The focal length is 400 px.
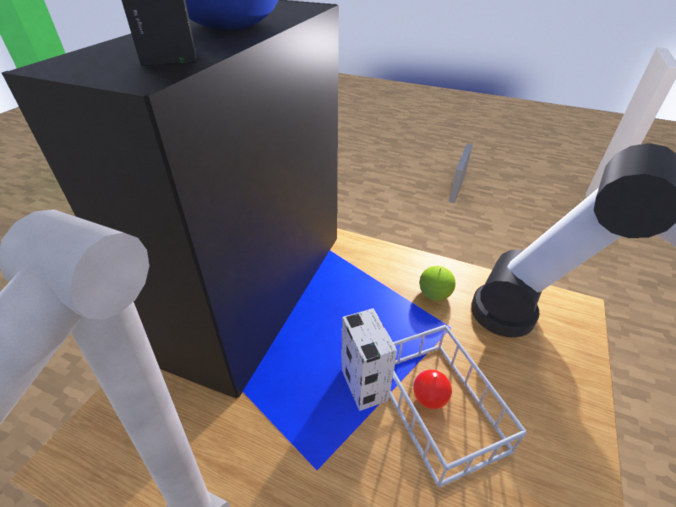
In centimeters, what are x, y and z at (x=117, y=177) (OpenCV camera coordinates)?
(-26.3, -9.0, 47.9)

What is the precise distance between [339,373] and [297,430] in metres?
0.139

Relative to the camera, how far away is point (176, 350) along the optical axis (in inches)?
28.45

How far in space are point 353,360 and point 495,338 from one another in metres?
0.360

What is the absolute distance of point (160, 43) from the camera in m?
0.453

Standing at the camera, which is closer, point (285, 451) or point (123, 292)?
point (123, 292)

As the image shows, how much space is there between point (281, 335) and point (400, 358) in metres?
0.257

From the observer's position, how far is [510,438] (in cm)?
63.0

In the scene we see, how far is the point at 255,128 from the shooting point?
58.6 centimetres

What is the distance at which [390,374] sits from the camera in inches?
27.39

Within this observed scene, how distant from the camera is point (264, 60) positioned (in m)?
0.564

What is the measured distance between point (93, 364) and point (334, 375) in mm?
567

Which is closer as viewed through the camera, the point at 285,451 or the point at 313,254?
the point at 285,451

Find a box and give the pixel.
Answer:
(367,358)

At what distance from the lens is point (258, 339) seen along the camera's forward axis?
782mm

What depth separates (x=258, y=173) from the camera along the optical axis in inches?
24.59

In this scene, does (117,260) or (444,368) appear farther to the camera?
(444,368)

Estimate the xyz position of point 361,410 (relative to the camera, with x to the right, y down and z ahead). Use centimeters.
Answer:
(4.3, 29.0, 74.1)
